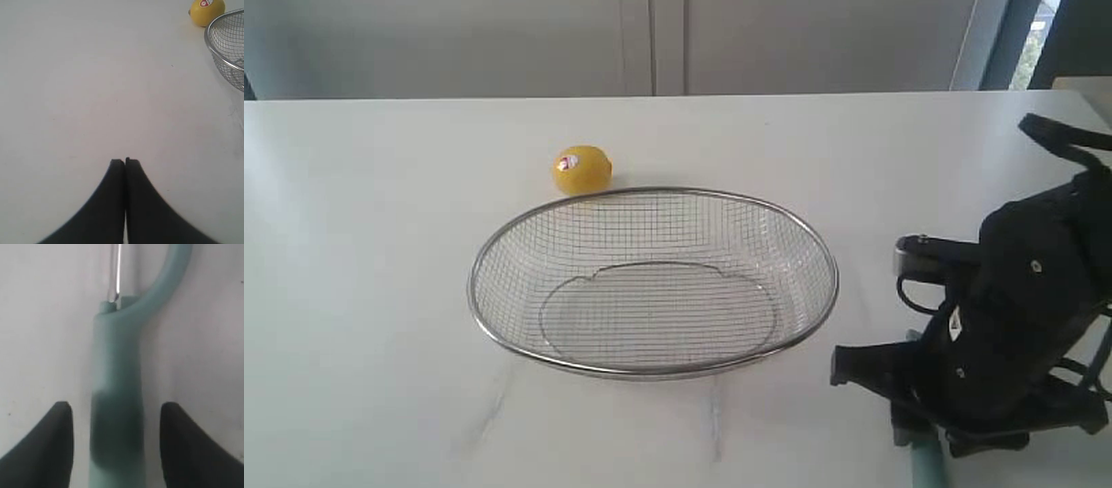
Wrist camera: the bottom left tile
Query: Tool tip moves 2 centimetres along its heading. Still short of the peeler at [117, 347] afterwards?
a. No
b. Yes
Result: a.
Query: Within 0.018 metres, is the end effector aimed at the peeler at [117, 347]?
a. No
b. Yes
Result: a.
